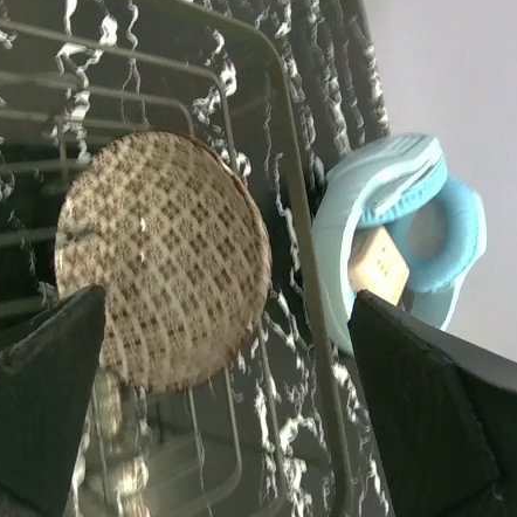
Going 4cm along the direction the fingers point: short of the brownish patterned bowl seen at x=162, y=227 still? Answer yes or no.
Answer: Yes
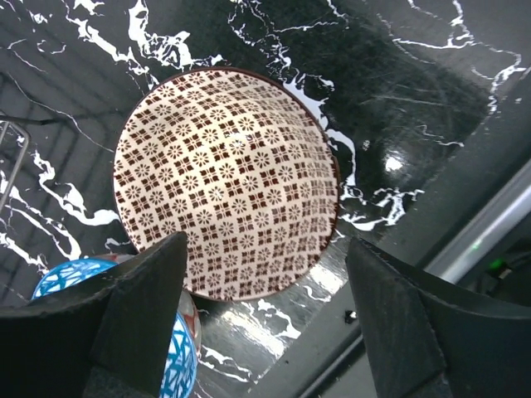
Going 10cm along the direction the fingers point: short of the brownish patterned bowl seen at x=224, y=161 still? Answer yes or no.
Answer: No
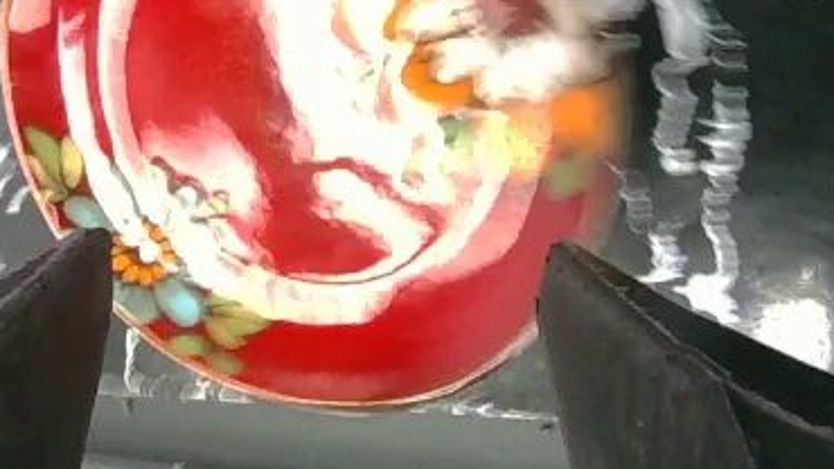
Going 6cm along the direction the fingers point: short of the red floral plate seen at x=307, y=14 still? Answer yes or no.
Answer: Yes
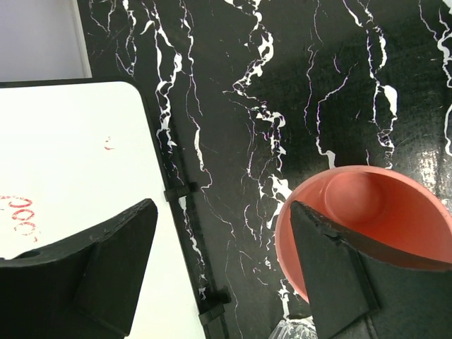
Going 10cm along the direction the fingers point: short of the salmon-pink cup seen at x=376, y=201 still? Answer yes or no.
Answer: No
